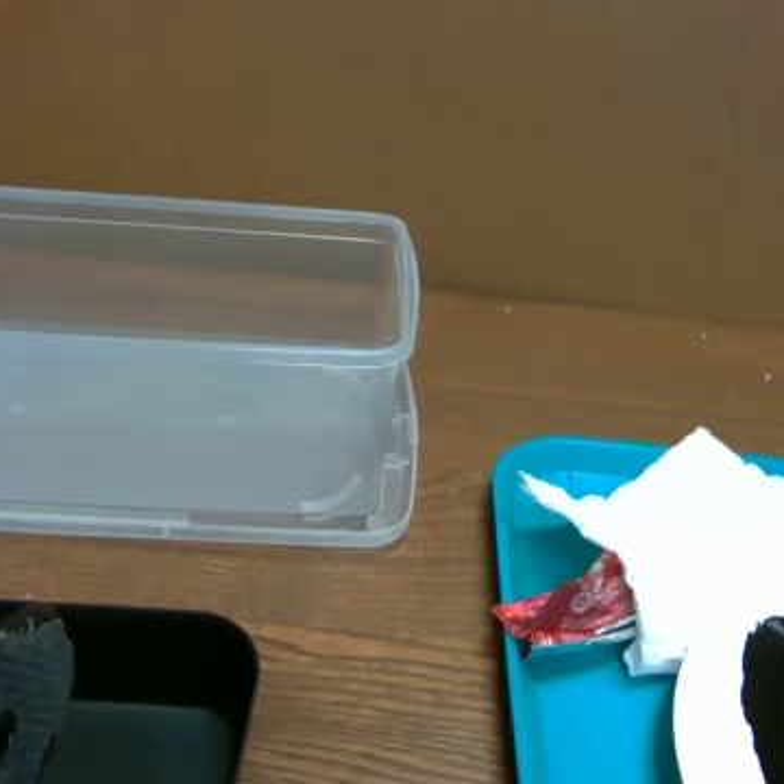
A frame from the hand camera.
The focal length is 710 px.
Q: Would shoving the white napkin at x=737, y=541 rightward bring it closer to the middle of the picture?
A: No
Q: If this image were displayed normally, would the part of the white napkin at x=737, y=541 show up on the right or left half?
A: Right
